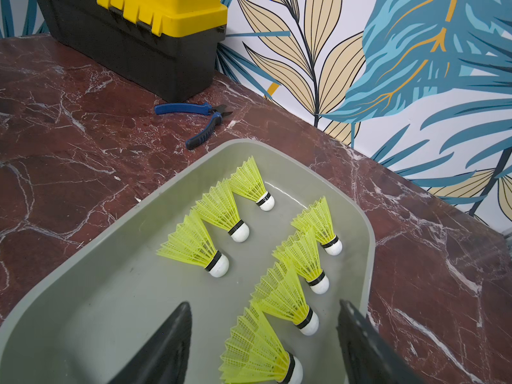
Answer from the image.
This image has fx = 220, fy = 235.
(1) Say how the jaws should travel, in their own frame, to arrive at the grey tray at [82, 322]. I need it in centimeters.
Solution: left: 17.5 centimeters; down: 11.0 centimeters; forward: 6.8 centimeters
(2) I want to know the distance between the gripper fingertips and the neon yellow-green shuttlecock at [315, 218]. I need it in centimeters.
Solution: ~22.5 centimeters
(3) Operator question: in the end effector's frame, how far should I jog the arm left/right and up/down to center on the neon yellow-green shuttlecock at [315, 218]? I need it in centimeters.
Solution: right: 7.0 centimeters; down: 8.3 centimeters
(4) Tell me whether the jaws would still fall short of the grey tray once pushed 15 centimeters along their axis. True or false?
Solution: false
